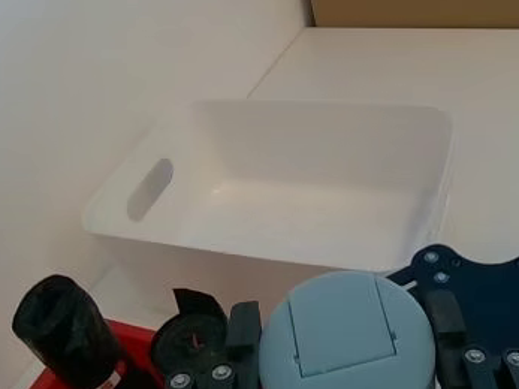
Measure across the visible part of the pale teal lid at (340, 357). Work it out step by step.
Physical size ≈ 4.9 cm
Opposite edges: (260, 364), (433, 350)
Size in the image = sqrt((433 - 260)^2 + (364 - 350)^2) = 174 px
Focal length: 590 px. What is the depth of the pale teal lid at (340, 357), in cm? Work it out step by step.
Distance from the camera = focal length * physical size / size in the image = 590 * 4.9 / 174 = 16.6 cm
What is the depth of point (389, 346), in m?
0.17
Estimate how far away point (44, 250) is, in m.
0.54
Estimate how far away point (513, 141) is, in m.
0.66
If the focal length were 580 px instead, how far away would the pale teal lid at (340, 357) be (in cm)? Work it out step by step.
Distance from the camera = focal length * physical size / size in the image = 580 * 4.9 / 174 = 16.3 cm
